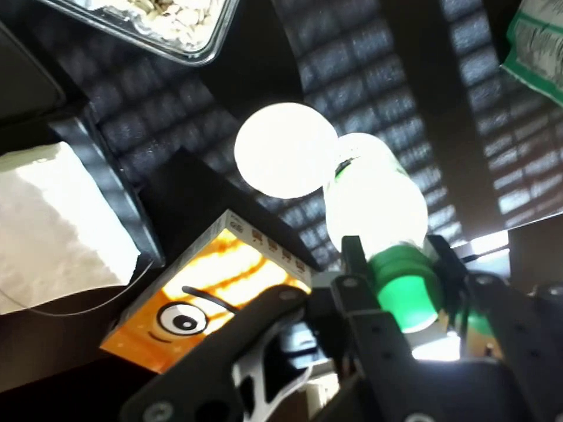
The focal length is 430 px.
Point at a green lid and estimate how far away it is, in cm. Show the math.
Position in the image: (407, 285)
Edge pixels: (390, 248), (424, 327)
Span in pixels = sqrt((424 - 390)**2 + (327 - 248)**2) = 86 px
Real span ~ 3.0 cm
Distance from the camera = focal length * real span / span in pixels = 430 * 3.0 / 86 = 15.0 cm
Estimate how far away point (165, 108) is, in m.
0.505
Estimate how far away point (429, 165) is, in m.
0.593
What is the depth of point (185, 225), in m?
0.602
